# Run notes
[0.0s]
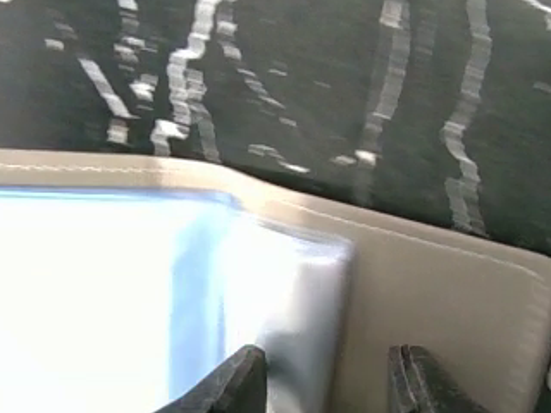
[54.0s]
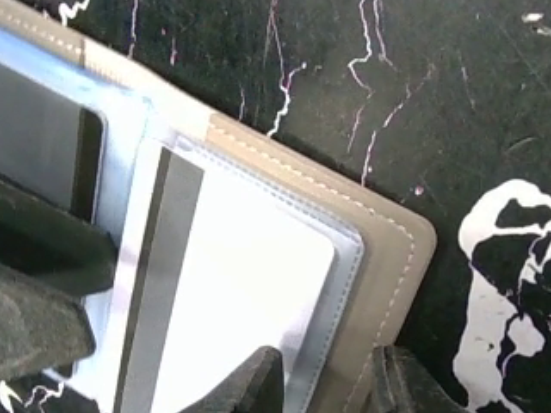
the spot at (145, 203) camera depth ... 17.2cm
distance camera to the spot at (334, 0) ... 13.7cm
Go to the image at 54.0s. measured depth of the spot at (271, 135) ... 15.4cm
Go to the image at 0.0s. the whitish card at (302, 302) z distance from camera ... 15.1cm
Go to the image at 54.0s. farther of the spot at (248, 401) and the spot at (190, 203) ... the spot at (190, 203)
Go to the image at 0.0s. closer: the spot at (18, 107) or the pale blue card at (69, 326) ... the pale blue card at (69, 326)
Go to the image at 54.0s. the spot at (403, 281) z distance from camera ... 13.9cm
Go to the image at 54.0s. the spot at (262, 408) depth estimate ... 11.1cm
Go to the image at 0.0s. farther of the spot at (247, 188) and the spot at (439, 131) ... the spot at (247, 188)
